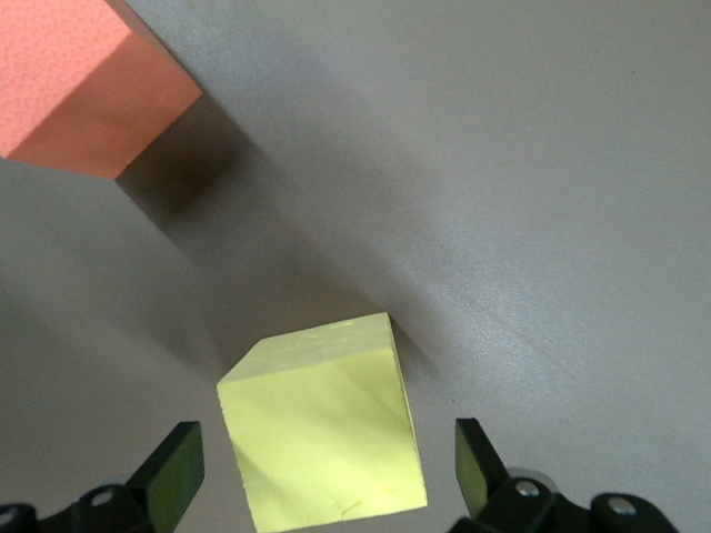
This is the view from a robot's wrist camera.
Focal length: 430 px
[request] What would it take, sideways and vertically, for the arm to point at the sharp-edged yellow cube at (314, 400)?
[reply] Left by 0.004 metres, then up by 0.016 metres.
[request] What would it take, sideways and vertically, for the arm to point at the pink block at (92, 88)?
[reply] Left by 0.077 metres, then up by 0.121 metres.
